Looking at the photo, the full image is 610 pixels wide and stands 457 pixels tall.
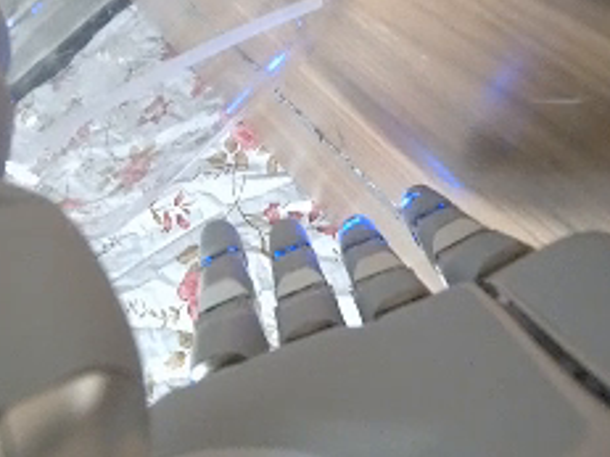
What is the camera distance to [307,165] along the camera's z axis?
47.8 cm

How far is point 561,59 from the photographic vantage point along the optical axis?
10.9 cm

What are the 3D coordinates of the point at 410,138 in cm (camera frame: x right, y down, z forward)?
(3.8, -3.0, 21.1)

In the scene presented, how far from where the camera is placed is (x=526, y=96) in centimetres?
12.8

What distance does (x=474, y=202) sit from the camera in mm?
204

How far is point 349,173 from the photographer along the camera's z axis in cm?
34.8

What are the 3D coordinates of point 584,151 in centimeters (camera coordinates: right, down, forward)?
(5.8, -1.5, 12.4)

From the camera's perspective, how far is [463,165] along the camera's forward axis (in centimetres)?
18.7

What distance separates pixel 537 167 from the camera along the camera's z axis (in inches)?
5.78

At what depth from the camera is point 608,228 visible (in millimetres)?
137

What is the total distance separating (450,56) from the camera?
0.144 metres
